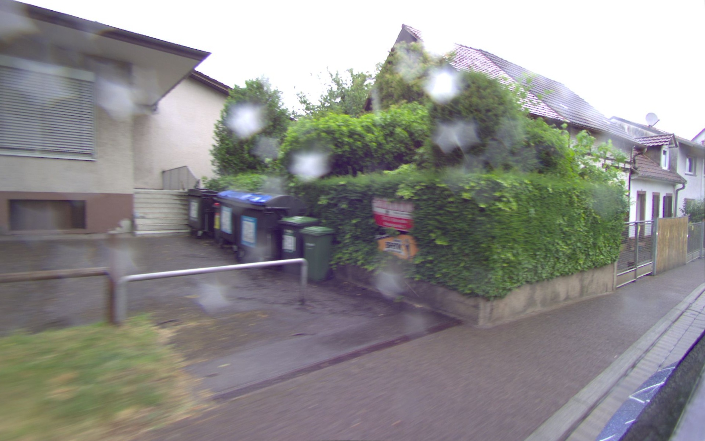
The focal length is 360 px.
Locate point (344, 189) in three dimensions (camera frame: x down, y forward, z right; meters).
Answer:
(-0.48, 6.71, -0.06)

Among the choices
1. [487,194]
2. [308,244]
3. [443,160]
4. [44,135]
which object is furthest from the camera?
[44,135]

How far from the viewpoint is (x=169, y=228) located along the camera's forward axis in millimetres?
10878

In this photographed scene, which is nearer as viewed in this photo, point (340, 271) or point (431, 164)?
point (431, 164)

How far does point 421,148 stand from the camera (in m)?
6.32

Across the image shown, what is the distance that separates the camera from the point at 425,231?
516cm

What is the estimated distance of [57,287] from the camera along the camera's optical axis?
5054mm

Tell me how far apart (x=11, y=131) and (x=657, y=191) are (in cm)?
2682

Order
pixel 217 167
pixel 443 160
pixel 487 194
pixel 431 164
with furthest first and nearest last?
pixel 217 167 > pixel 431 164 > pixel 443 160 > pixel 487 194

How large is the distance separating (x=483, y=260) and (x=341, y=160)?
4.11 metres

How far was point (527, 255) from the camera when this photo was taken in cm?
489

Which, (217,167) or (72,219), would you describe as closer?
(72,219)

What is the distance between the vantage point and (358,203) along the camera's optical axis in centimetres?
647

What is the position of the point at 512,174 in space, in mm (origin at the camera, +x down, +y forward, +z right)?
(-516, 4728, 2139)

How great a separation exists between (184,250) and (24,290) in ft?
11.6

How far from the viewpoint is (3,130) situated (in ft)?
29.7

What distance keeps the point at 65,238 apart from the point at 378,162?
7962 mm

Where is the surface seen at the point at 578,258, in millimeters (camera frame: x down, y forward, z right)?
(698, 6206, 3936)

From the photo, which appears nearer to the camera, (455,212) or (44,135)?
(455,212)

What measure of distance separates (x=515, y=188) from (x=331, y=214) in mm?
3417

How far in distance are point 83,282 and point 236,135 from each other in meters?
7.22

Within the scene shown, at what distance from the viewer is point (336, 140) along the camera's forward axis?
7.64 m

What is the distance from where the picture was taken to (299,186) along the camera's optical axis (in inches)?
317
